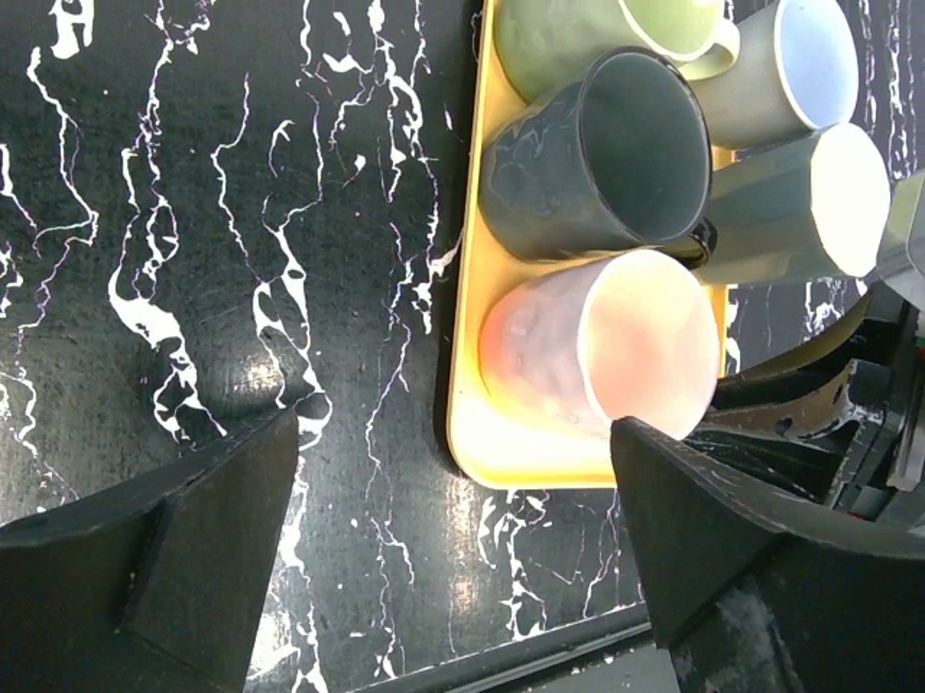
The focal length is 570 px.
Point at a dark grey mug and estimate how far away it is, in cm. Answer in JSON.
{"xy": [564, 201], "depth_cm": 25.1}
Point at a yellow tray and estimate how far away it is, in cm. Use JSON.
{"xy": [506, 454], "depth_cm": 31.4}
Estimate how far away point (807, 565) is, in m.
0.067
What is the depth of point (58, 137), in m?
0.212
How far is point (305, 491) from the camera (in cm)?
25.9
